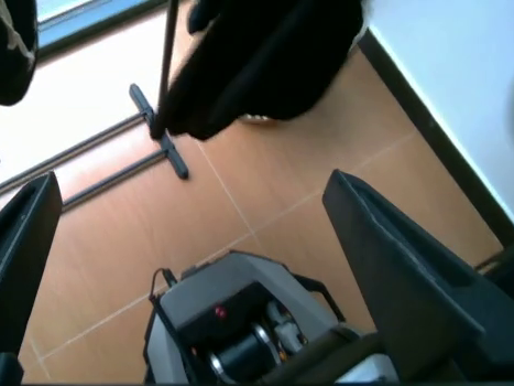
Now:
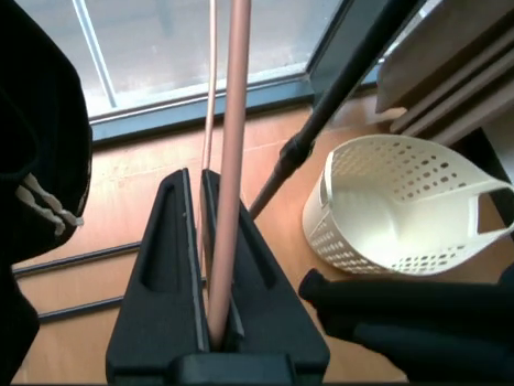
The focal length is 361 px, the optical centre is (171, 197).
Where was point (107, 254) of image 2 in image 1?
[50, 166]
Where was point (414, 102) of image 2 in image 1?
out of view
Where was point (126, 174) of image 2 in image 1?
[44, 93]
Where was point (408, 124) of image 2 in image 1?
out of view
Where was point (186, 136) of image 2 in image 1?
[90, 44]
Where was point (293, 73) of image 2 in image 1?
out of view
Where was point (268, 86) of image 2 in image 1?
out of view
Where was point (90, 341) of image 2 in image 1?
[61, 245]
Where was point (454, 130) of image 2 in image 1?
out of view
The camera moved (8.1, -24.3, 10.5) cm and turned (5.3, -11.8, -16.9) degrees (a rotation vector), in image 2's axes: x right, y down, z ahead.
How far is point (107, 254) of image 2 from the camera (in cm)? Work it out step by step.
Match in image 1: (50, 166)
Lens distortion: small
With the camera's turn undone = (50, 166) rotated by (-5.3, 11.8, 16.9) degrees = (137, 178)
Shift in y = 178 - 254 = -76 px
Pixels from centre = 178 - 197 = -19 px
Depth = (focal length * move down - pixels from centre * move ahead) / shift = (361 * (-24.3) - (-19) * 10.5) / (-76) = (-8772.3 - (-199.5)) / (-76) = -8572.8 / (-76) = 112.8 cm
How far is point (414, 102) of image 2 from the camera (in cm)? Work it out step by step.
Match in image 1: out of view, so can't triangulate
Depth by eye ≈ 121.9 cm
